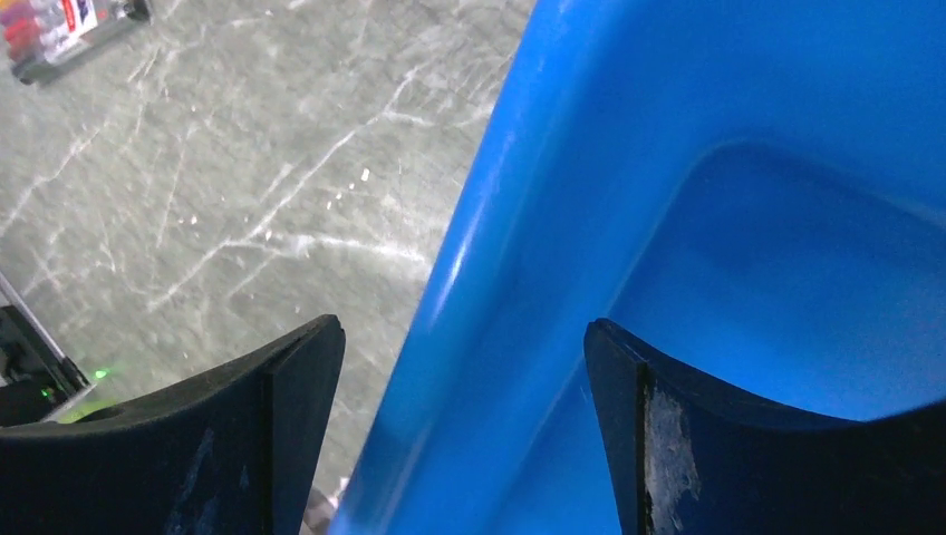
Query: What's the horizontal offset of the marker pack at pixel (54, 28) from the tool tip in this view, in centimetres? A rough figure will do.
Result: left 28 centimetres
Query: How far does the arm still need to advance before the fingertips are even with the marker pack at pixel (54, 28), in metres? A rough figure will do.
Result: 0.25 metres
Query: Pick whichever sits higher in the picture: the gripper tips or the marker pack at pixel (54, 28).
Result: the marker pack at pixel (54, 28)
